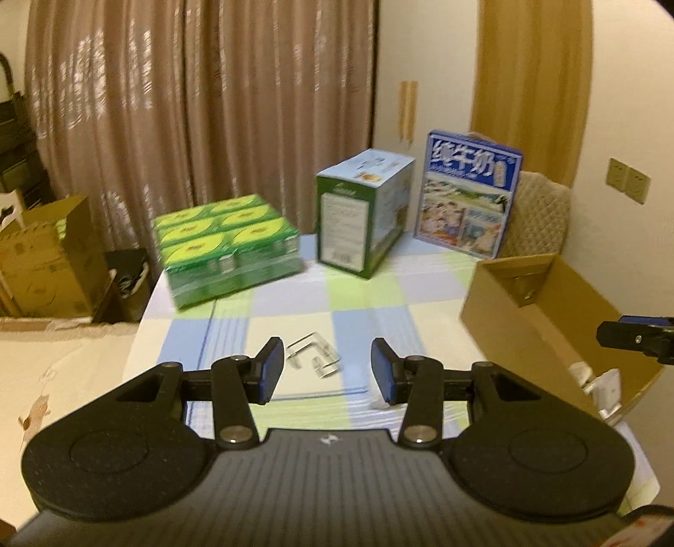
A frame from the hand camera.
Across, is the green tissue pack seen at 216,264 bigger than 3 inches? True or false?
true
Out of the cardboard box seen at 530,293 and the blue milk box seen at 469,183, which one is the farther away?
The farther one is the blue milk box.
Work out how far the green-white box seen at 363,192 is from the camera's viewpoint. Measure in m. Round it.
The camera is 0.55 metres from the green-white box seen at 363,192.
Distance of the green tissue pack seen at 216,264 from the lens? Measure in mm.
That's 537 millimetres.
